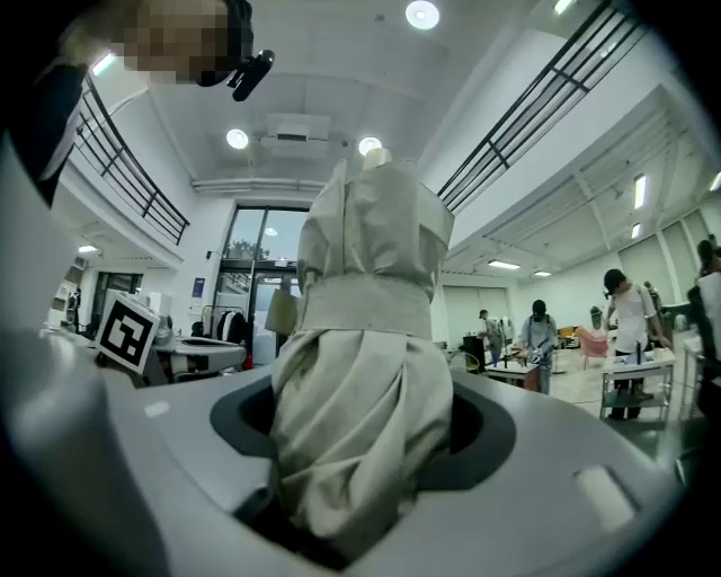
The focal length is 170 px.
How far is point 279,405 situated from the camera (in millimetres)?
66

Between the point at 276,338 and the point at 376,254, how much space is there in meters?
3.938

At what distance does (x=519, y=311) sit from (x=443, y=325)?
2917 mm

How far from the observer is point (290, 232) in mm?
4026

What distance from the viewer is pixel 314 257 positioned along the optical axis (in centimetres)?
9.2

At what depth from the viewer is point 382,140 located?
3.333 meters

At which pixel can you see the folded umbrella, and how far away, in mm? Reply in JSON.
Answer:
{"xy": [361, 373], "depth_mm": 67}

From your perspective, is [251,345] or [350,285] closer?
[350,285]

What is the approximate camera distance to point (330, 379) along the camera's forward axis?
0.068 meters

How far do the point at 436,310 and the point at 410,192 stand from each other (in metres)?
4.270

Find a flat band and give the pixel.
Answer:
[363,302]

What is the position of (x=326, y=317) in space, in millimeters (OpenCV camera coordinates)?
(-18, 17, 83)

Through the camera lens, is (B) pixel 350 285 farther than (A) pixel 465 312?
No

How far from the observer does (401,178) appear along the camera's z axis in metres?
0.093

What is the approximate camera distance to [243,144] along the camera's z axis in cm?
254.7

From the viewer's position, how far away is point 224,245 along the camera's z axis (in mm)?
3491

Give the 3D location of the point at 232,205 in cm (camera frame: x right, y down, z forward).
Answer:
(-327.9, -198.3, 351.7)

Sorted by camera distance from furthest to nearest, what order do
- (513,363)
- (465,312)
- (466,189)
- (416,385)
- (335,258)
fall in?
(465,312), (466,189), (513,363), (335,258), (416,385)

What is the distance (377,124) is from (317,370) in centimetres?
462.5
